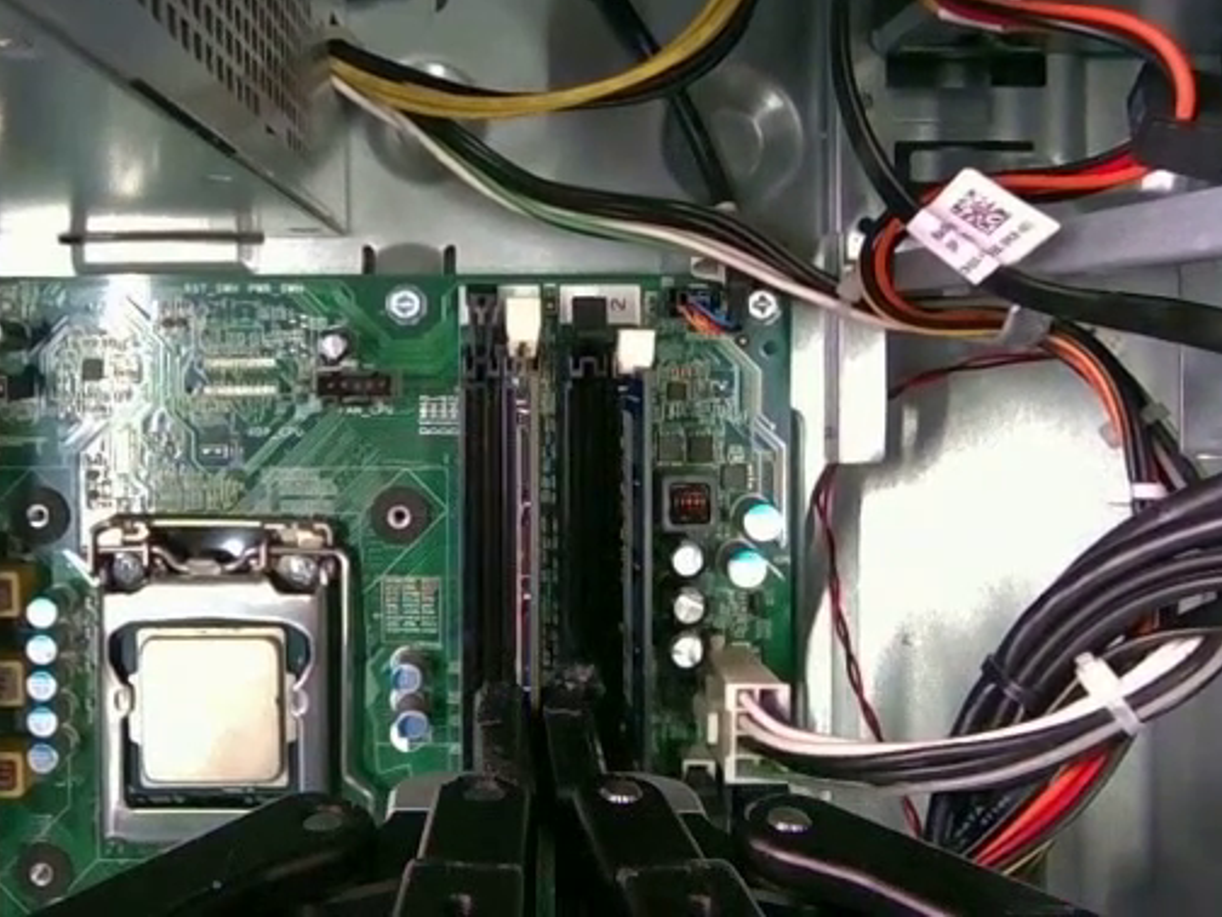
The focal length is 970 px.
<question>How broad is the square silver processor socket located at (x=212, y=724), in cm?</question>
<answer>3</answer>
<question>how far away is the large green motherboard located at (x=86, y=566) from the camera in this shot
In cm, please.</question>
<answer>20</answer>
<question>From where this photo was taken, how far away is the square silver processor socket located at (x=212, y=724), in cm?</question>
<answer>19</answer>
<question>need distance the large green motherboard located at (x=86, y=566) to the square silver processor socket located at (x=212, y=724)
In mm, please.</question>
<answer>41</answer>
